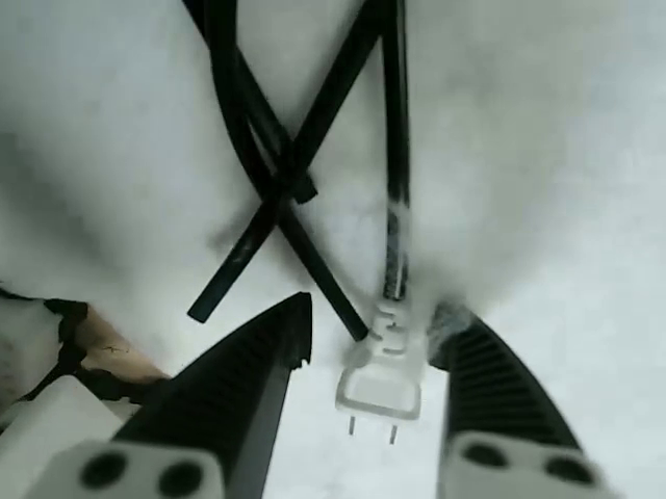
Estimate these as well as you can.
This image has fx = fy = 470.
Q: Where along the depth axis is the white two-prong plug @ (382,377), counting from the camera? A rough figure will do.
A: about 13 cm
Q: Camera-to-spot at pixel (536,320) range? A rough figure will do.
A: about 11 cm
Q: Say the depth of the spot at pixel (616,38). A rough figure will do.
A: about 8 cm
